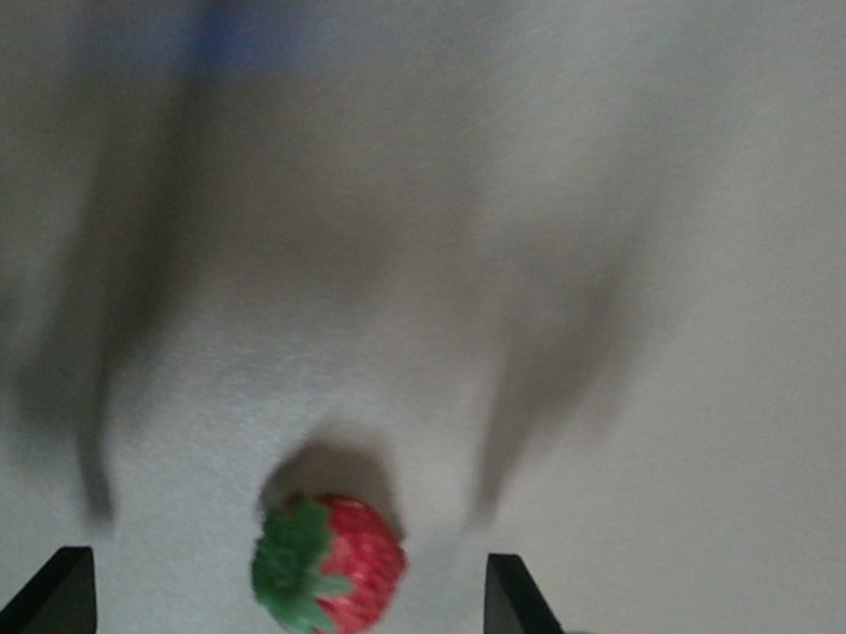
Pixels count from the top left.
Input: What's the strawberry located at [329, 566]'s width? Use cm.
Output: 3.2 cm
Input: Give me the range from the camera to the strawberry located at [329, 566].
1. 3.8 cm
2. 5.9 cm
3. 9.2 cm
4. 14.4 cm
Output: 4
